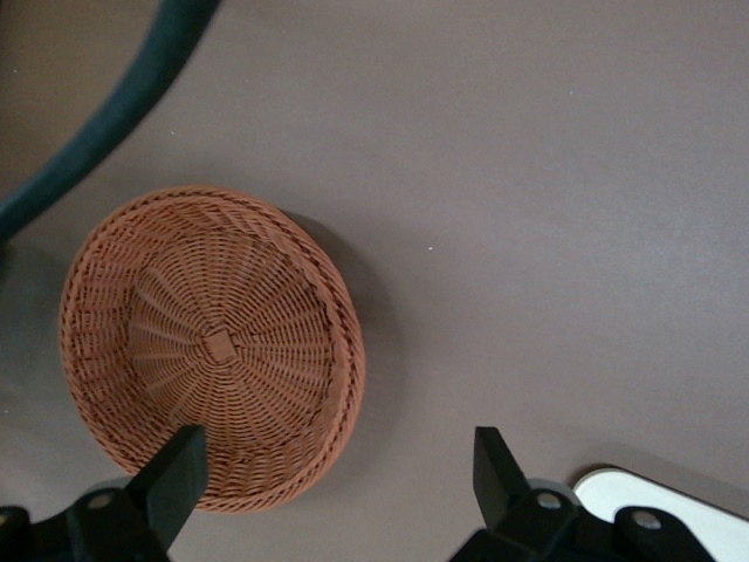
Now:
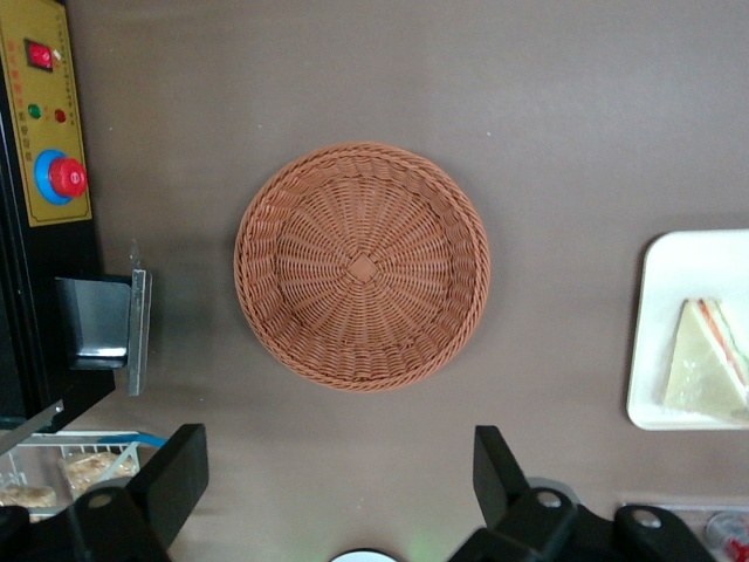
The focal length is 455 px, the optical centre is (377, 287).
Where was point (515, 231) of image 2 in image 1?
[423, 379]
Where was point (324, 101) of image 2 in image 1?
[253, 130]
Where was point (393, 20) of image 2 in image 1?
[364, 67]
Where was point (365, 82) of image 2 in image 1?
[306, 127]
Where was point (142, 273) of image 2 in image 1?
out of view
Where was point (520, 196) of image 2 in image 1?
[443, 339]
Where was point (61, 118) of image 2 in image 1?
out of view
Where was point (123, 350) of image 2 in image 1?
out of view
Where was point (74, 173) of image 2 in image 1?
out of view
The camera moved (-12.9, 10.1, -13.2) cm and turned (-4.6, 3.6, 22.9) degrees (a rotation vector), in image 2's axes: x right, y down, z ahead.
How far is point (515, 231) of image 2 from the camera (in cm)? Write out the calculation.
Match in image 1: (423, 379)
Lens distortion: small
Corrected for the turn = (423, 379) rotated by (4.6, -3.6, -22.9) degrees = (419, 323)
Disparity in x = 419 - 515 = -96 px
Pixels from centre = 419 - 377 = 42 px
Depth = (focal length * move right - pixels from centre * move ahead) / disparity = (455 * (-12.9) - 42 * (-13.2)) / (-96) = (-5869.5 - (-554.4)) / (-96) = -5315.1 / (-96) = 55.4 cm
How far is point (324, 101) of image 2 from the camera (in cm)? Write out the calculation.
Match in image 1: (253, 130)
Lens distortion: small
Corrected for the turn = (253, 130) rotated by (4.6, -3.6, -22.9) degrees = (157, 155)
Disparity in x = 157 - 324 = -167 px
Pixels from centre = 157 - 377 = -220 px
Depth = (focal length * move right - pixels from centre * move ahead) / disparity = (455 * (-12.9) - (-220) * (-13.2)) / (-167) = (-5869.5 - 2904) / (-167) = -8773.5 / (-167) = 52.5 cm
